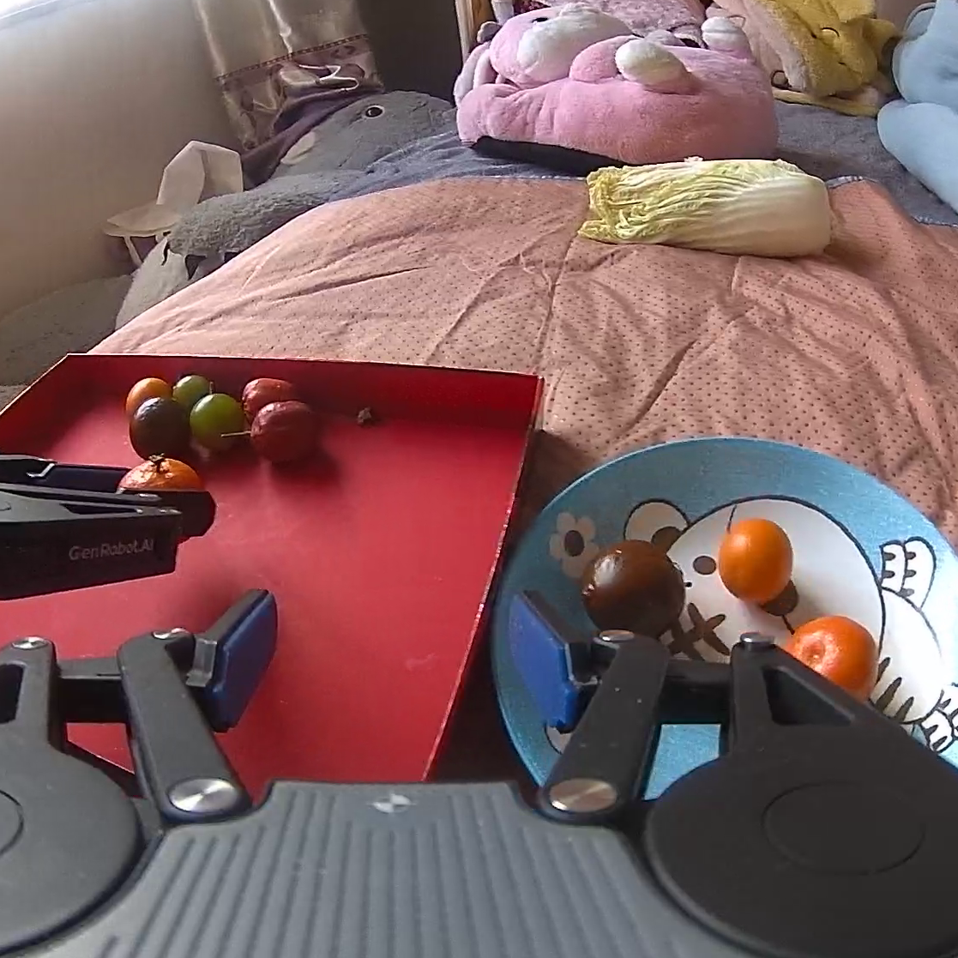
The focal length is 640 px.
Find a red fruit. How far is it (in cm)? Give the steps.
Pixel: (264, 390)
Edges: (242, 403), (291, 383)
Apparent size = sqrt((291 - 242)**2 + (403 - 383)**2) = 53 px
Real size ~ 2.9 cm
Distance = focal length * real size / apparent size = 640 * 2.9 / 53 = 35.0 cm
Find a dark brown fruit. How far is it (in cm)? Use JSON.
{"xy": [631, 588], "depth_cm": 21.4}
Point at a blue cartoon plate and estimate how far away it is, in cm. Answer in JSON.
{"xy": [874, 565], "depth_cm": 21.8}
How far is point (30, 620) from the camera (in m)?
0.272
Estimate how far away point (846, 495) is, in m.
0.235
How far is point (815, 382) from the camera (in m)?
0.303
